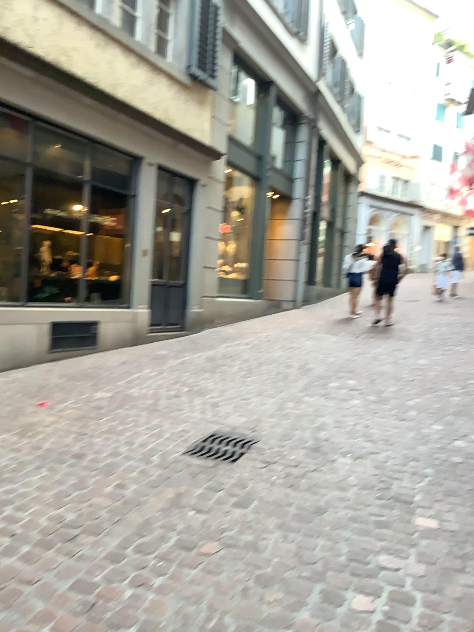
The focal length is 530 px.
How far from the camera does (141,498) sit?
272 centimetres

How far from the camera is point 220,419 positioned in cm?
402

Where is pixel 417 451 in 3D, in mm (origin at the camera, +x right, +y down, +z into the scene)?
(1202, 947, 3490)

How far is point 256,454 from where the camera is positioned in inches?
132

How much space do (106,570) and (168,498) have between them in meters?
0.63

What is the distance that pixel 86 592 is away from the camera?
6.49 feet

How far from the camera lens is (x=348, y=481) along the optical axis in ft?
9.78

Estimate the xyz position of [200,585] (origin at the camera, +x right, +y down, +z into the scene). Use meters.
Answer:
(-0.14, 1.06, 2.03)

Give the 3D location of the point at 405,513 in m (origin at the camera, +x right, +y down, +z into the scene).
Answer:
(0.85, 1.02, 2.64)

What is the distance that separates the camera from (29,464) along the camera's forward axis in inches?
120

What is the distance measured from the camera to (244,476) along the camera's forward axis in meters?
3.01

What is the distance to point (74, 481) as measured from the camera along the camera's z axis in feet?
9.43

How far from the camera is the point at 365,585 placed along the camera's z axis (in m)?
2.05

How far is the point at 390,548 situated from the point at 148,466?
1.45 meters

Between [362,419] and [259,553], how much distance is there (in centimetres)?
206
